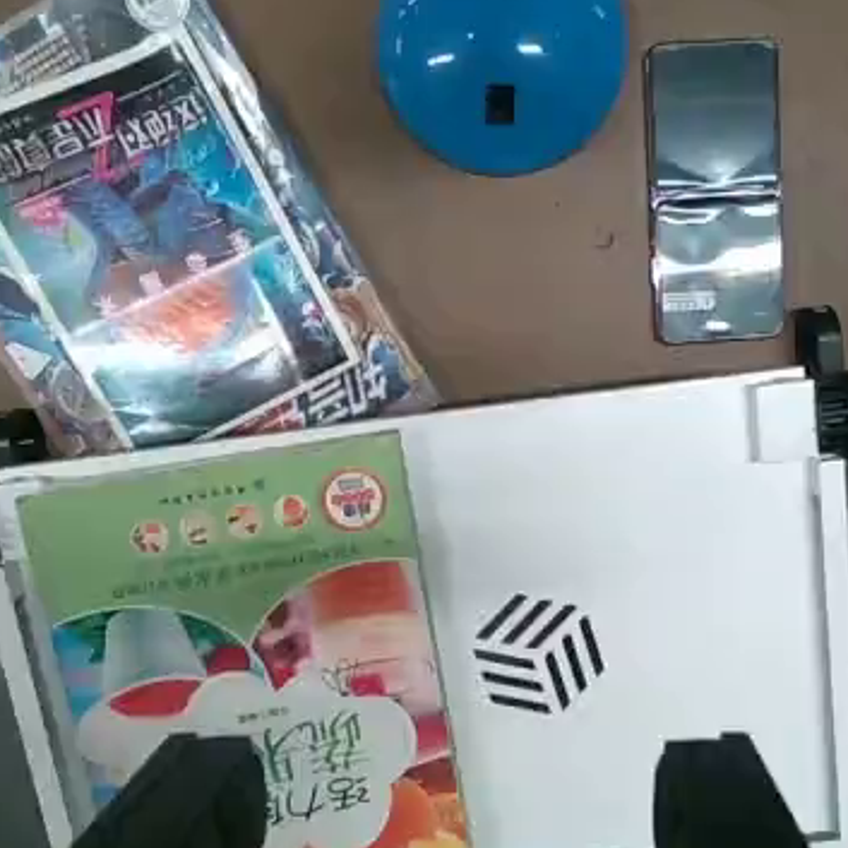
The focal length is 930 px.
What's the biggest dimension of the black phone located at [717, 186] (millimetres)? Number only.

168

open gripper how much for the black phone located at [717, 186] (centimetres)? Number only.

7.6

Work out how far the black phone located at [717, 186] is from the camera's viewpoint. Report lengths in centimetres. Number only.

53.3

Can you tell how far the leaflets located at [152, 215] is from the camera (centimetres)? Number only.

51.4

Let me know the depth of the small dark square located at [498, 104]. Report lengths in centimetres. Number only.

49.6

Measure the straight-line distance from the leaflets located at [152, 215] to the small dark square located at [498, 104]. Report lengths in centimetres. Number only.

20.1

